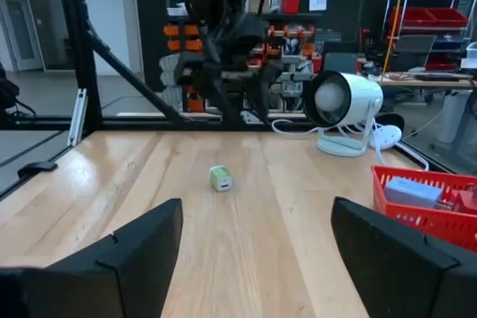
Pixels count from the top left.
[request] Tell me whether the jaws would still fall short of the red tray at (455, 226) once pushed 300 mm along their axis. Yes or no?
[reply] No.
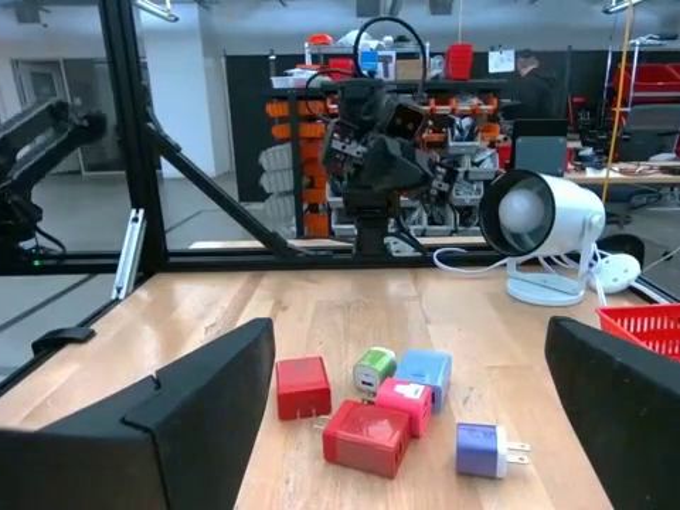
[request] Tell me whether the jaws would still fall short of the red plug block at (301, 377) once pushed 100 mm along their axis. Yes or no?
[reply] Yes.
